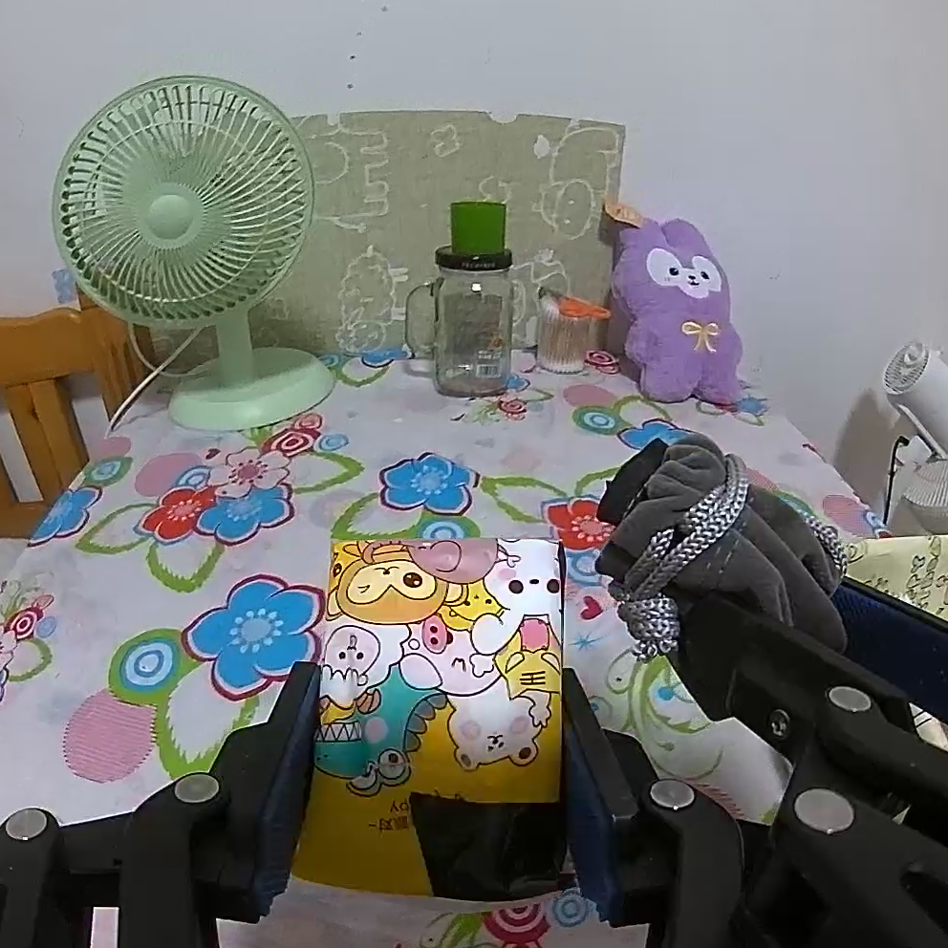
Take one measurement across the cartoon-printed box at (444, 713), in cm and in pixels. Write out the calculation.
Actual size ≈ 4.3 cm
Edges: (320, 699), (560, 726)
Apparent size = sqrt((560 - 320)^2 + (726 - 699)^2) = 242 px
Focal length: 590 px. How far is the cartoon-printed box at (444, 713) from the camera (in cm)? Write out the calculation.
Distance from the camera = focal length * actual size / apparent size = 590 * 4.3 / 242 = 10.5 cm
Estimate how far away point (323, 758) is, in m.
0.093
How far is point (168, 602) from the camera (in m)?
0.343
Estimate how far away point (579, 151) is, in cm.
54.2
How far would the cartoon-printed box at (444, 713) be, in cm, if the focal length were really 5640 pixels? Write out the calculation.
Distance from the camera = focal length * actual size / apparent size = 5640 * 4.3 / 242 = 100.2 cm
